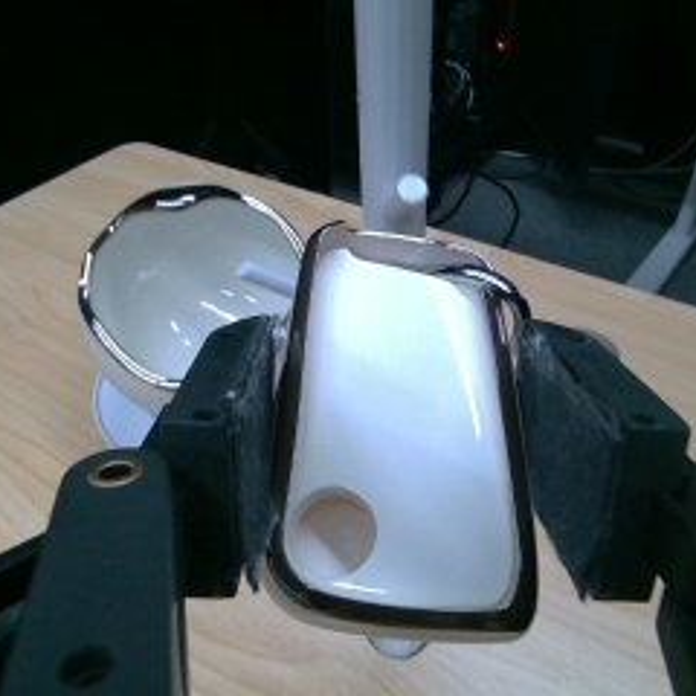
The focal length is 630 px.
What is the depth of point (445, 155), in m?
1.74
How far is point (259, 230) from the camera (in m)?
0.36
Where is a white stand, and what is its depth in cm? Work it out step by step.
Position in the image: (392, 100)
Opposite edges: (358, 117), (427, 117)
Size in the image = 427 - 358 = 69 px
Physical size ≈ 1.9 cm
Depth = focal length * physical size / size in the image = 630 * 1.9 / 69 = 17.3 cm
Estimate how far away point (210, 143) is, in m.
1.56
